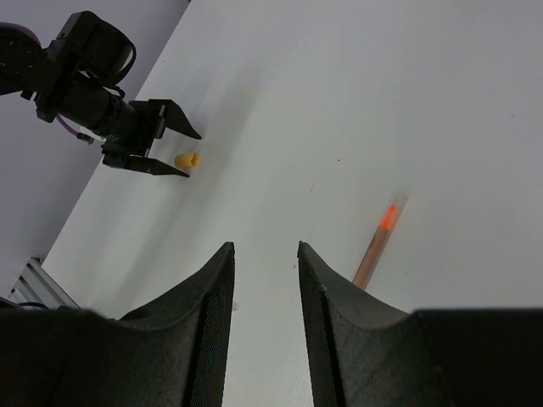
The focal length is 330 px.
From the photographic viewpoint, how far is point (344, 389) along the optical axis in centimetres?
6.6

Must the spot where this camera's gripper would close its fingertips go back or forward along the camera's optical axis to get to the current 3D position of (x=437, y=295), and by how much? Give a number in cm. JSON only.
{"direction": "forward", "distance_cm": 14.3}

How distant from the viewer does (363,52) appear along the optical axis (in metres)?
0.442

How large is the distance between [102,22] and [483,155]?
43.7 centimetres

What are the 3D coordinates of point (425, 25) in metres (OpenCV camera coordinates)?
(0.193, -0.222, 0.407)

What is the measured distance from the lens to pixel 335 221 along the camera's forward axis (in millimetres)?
370

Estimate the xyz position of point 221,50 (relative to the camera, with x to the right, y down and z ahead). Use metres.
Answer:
(-0.093, -0.292, 0.625)

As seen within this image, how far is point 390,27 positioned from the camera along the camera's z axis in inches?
17.13

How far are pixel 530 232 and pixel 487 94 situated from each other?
149 mm

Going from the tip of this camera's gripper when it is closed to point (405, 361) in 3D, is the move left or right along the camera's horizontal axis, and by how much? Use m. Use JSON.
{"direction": "right", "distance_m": 0.018}

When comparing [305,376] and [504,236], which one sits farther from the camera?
[305,376]

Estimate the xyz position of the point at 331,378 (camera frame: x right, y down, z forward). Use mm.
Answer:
(13, 37, 71)

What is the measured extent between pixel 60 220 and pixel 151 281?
1.273 ft

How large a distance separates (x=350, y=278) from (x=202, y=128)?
362 millimetres

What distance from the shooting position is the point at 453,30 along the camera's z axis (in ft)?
1.261

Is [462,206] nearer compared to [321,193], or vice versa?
[462,206]

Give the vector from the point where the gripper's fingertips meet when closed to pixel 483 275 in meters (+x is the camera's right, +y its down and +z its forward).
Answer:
(0.184, 0.040, 0.131)

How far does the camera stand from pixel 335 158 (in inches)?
15.77

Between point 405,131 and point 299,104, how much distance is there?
15.9 centimetres

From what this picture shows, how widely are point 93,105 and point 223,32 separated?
1.146ft

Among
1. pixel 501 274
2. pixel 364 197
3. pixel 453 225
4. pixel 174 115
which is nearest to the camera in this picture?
pixel 501 274

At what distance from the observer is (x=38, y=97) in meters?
0.361

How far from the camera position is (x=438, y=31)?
0.395 metres

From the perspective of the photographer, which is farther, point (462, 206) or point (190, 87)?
point (190, 87)

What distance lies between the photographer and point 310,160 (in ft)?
1.377

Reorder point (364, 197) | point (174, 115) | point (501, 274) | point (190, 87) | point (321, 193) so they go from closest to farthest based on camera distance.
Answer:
point (501, 274) → point (364, 197) → point (321, 193) → point (174, 115) → point (190, 87)

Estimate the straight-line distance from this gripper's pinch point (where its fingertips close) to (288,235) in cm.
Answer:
24.7
